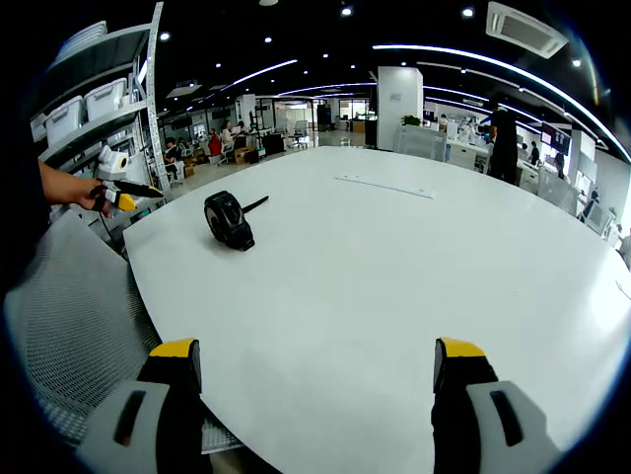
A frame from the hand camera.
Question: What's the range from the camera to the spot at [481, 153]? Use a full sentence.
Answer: The estimated depth of the spot at [481, 153] from the camera is 2.09 m.

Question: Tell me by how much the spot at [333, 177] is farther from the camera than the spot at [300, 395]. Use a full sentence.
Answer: Compared with the spot at [300, 395], the spot at [333, 177] is farther from the lens by 0.48 m.

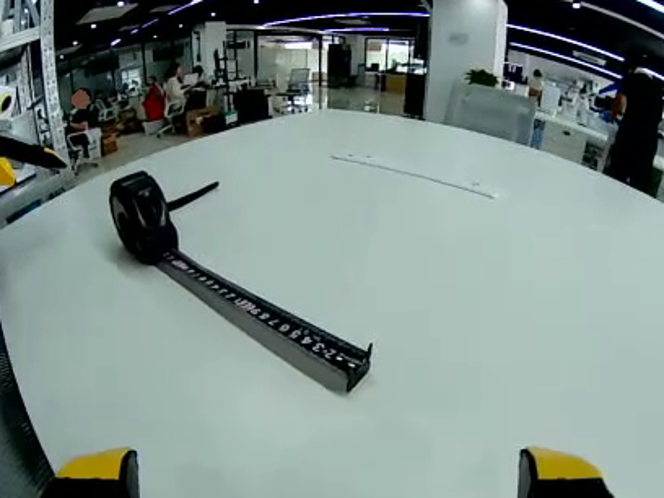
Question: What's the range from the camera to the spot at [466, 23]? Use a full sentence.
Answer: The estimated depth of the spot at [466, 23] from the camera is 4.38 m.

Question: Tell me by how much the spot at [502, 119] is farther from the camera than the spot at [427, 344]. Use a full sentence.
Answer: Compared with the spot at [427, 344], the spot at [502, 119] is farther from the lens by 1.23 m.

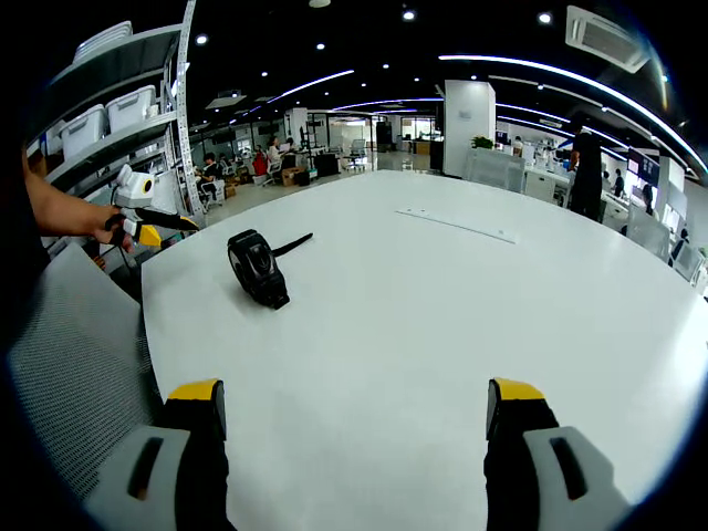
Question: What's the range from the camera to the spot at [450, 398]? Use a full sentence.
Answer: The estimated depth of the spot at [450, 398] from the camera is 0.17 m.

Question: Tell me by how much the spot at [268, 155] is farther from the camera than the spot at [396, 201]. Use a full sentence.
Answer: Compared with the spot at [396, 201], the spot at [268, 155] is farther from the lens by 3.54 m.

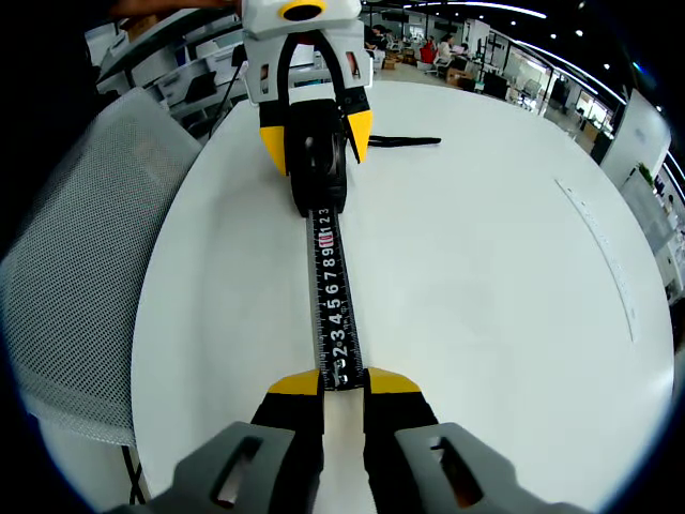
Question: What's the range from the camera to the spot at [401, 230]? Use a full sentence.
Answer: The estimated depth of the spot at [401, 230] from the camera is 0.18 m.

